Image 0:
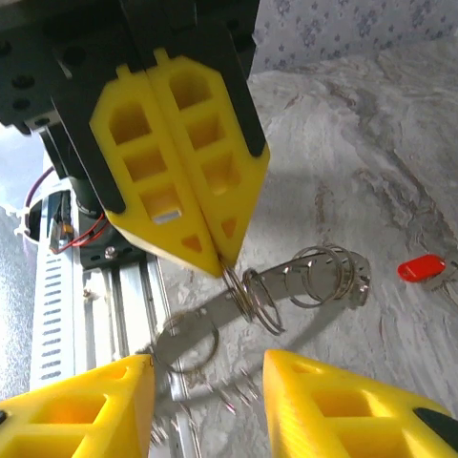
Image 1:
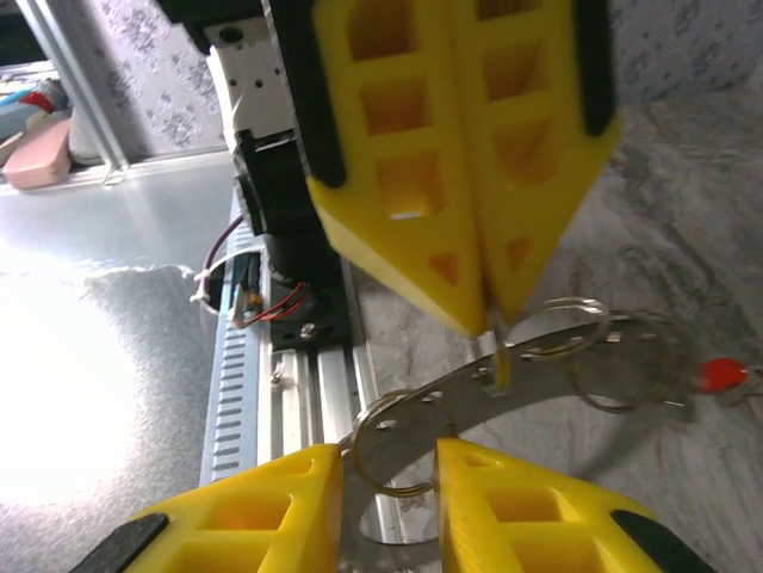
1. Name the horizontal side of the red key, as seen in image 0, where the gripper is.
Left
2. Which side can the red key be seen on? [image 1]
Right
